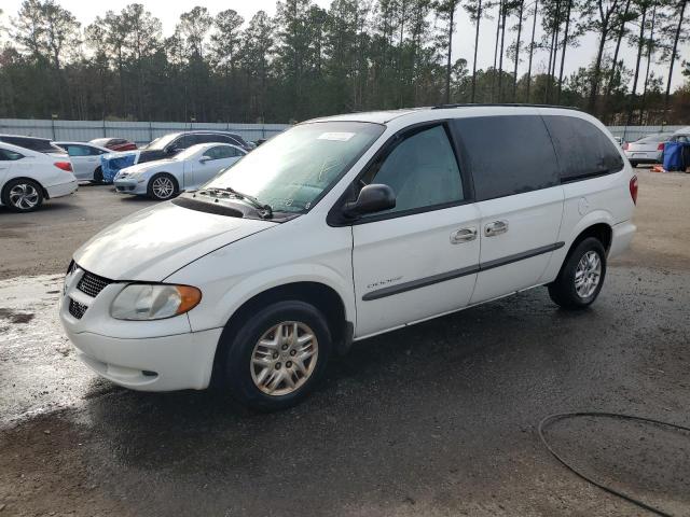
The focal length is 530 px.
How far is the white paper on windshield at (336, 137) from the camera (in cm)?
393.4
